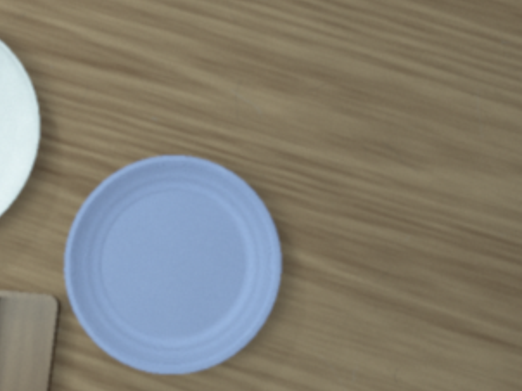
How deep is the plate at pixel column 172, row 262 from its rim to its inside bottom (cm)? 0.9cm
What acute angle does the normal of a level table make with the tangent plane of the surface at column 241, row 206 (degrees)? 64°
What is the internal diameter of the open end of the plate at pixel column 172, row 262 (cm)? 12.5cm
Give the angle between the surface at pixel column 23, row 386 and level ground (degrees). 0°
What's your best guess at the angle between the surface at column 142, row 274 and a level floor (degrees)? 0°
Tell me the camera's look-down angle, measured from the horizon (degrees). 83°
